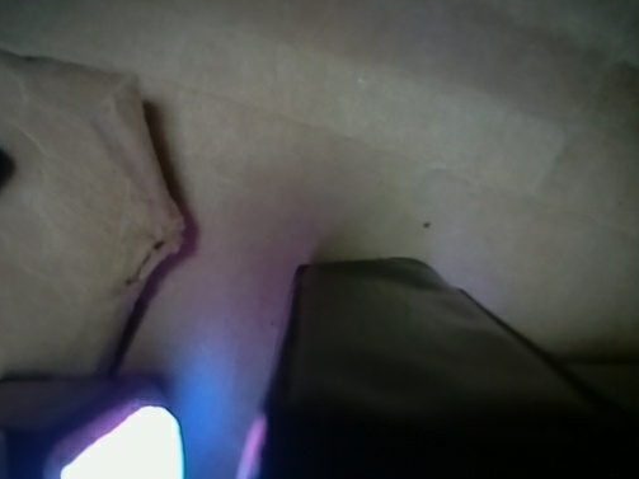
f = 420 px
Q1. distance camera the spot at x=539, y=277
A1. approx. 3 inches

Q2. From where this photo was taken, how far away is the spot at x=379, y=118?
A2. approx. 3 inches

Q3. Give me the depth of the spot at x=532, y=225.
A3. approx. 3 inches

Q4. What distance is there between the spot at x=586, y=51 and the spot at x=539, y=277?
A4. approx. 2 inches

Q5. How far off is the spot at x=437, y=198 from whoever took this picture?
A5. approx. 3 inches

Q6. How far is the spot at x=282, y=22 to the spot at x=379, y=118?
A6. approx. 1 inch

